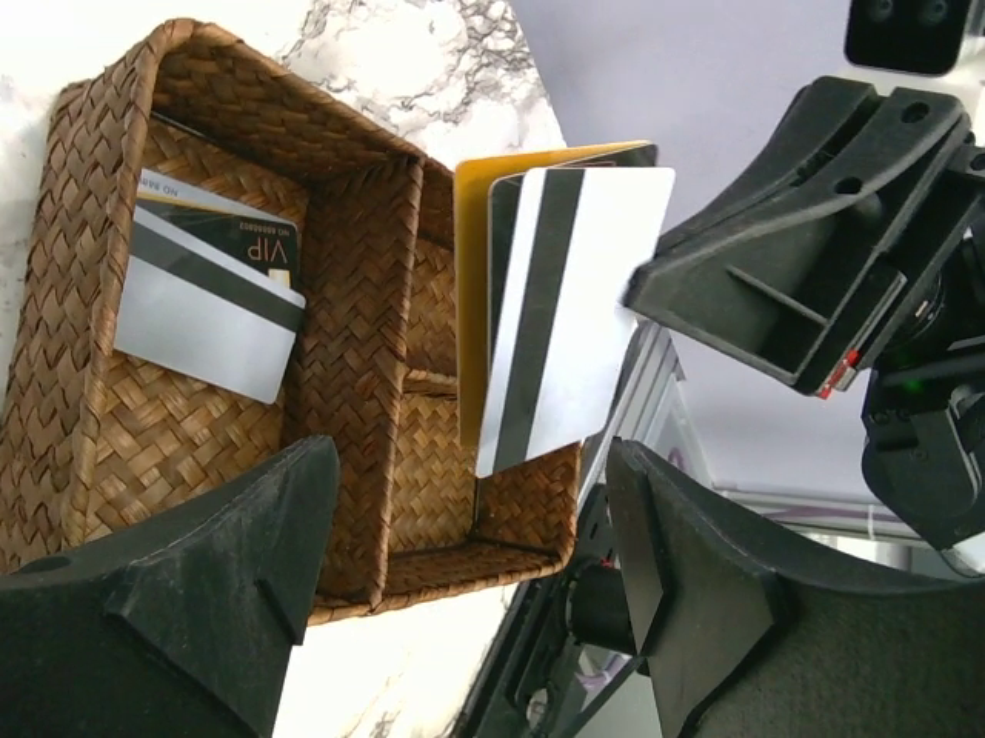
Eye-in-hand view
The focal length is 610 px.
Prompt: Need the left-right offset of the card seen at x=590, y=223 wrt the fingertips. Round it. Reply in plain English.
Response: The side-to-side move that centers the gripper on the card seen at x=590, y=223 is 3 centimetres to the right.

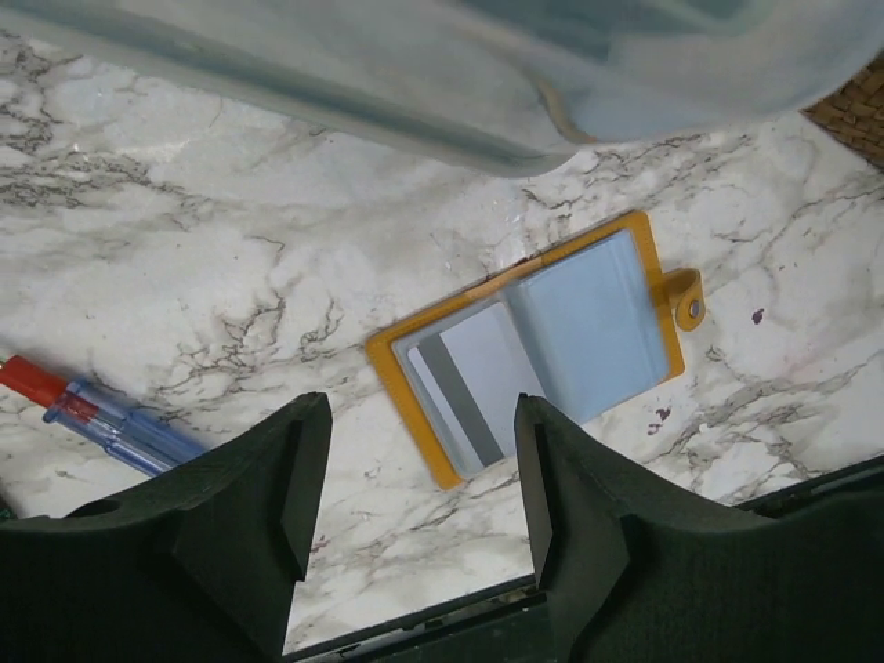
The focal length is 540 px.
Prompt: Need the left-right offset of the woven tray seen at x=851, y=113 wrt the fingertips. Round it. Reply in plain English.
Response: The side-to-side move that centers the gripper on the woven tray seen at x=851, y=113 is 22 centimetres to the right.

